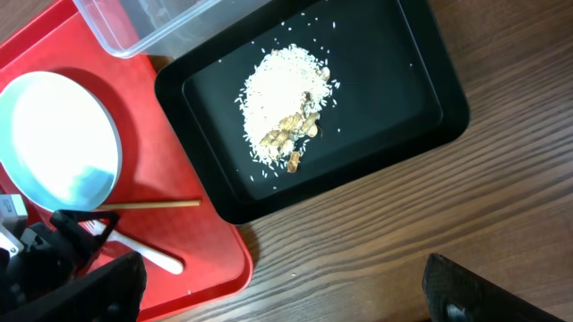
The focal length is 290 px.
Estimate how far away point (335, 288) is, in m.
0.36
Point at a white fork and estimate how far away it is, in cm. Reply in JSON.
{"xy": [164, 260], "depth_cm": 39.0}
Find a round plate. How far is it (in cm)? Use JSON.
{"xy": [60, 144], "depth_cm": 38.4}
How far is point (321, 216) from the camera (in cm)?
34.1
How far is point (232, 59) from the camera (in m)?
0.32
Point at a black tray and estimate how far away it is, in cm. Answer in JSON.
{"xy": [398, 115], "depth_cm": 29.9}
